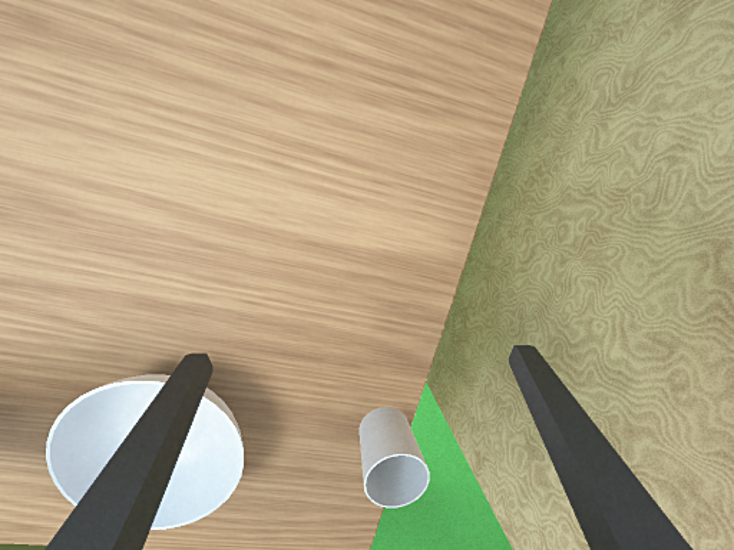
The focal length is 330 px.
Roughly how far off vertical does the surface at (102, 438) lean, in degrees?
41
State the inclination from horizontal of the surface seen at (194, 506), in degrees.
70
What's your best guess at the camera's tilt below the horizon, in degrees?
73
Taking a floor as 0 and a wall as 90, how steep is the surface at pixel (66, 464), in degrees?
71
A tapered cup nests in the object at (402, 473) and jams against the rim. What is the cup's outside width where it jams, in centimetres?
6.1
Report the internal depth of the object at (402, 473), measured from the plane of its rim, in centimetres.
6.6
